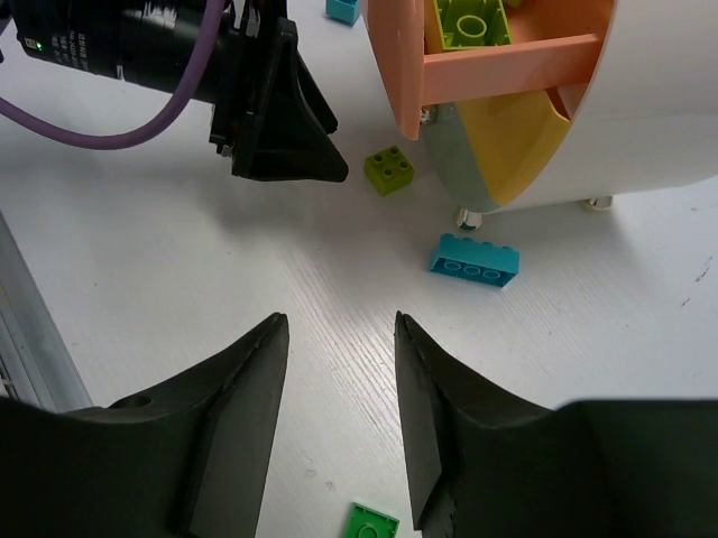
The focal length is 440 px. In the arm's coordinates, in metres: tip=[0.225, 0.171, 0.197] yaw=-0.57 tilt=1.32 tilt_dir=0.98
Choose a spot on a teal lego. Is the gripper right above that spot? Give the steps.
Teal lego: at (465, 258)
Where the gripper would land: (324, 403)
Error right in the picture ~ 0.102 m
Error up in the picture ~ 0.106 m
Picture right, in the arm's axes = (cos(yaw), sin(yaw)) = (cos(-0.57), sin(-0.57)) = (0.842, -0.540)
Picture up, in the arm's axes = (-sin(yaw), cos(yaw)) = (0.540, 0.842)
Move = error right * picture right + error up * picture up = 0.102 * (0.842, -0.540) + 0.106 * (0.540, 0.842) = (0.143, 0.034) m
Target = tip + move = (0.225, 0.171) + (0.143, 0.034) = (0.368, 0.205) m
Length of the move = sqrt(0.143**2 + 0.034**2) = 0.147 m
Lined up (within 0.02 m)? 0.147 >= 0.02, so no
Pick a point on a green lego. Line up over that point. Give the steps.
Green lego: at (387, 168)
Where the gripper would land: (324, 403)
Error right in the picture ~ 0.044 m
Error up in the picture ~ 0.190 m
Picture right, in the arm's axes = (cos(yaw), sin(yaw)) = (cos(-0.57), sin(-0.57)) = (0.842, -0.540)
Picture up, in the arm's axes = (-sin(yaw), cos(yaw)) = (0.540, 0.842)
Move = error right * picture right + error up * picture up = 0.044 * (0.842, -0.540) + 0.190 * (0.540, 0.842) = (0.140, 0.136) m
Target = tip + move = (0.225, 0.171) + (0.140, 0.136) = (0.365, 0.307) m
Length of the move = sqrt(0.140**2 + 0.136**2) = 0.195 m
Lined up already (within 0.02 m)? 0.195 >= 0.02, so no
